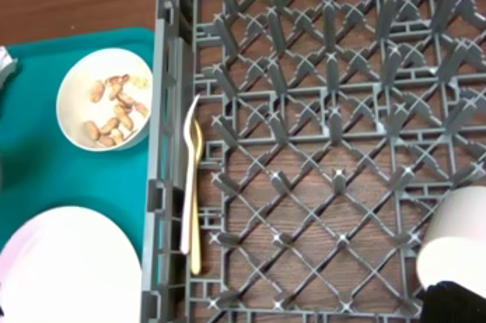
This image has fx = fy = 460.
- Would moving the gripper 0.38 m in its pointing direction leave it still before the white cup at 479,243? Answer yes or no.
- no
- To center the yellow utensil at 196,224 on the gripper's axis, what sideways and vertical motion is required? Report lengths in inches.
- 0.6 in to the left, 7.7 in down
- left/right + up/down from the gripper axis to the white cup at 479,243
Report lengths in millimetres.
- 182 mm to the right, 121 mm down
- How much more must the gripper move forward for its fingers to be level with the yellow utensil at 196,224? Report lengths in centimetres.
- 30.6 cm
